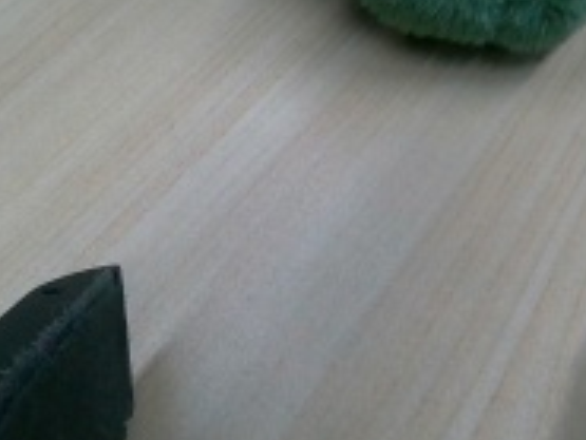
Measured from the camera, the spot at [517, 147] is 12.6 cm away.
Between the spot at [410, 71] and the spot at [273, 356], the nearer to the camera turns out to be the spot at [273, 356].
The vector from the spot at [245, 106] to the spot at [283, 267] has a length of 3.6 cm.
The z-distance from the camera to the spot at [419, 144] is 12.7 cm.
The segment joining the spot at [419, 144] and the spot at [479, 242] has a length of 2.3 cm.
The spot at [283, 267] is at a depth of 11.5 cm.
